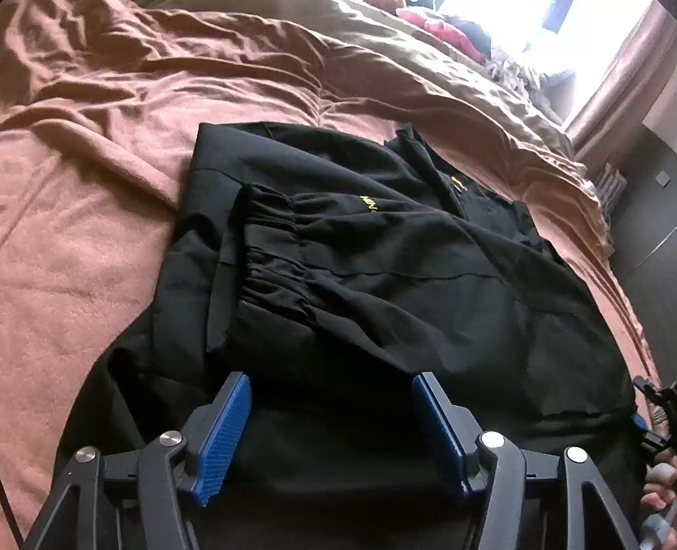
In this picture, how far from the camera is the black jacket at pixel (x=376, y=267)?
Somewhere near 18.0 cm.
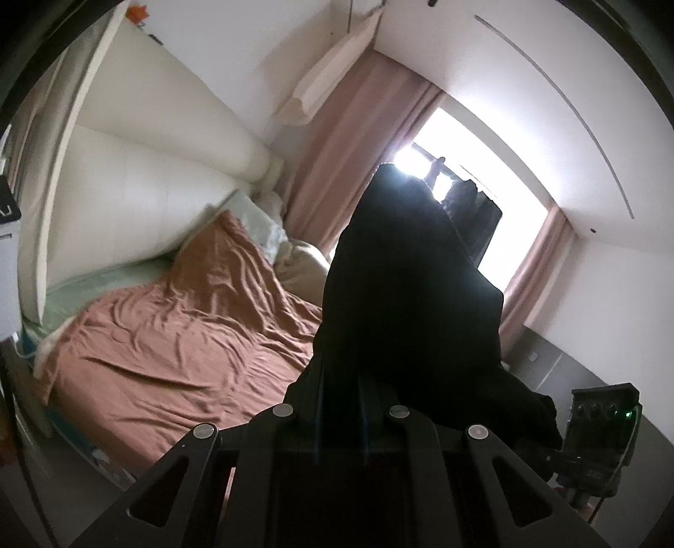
In this picture, how far from the camera is the wrinkled rust-brown sheet at pixel (x=181, y=337)?
Somewhere near 58.7 cm.
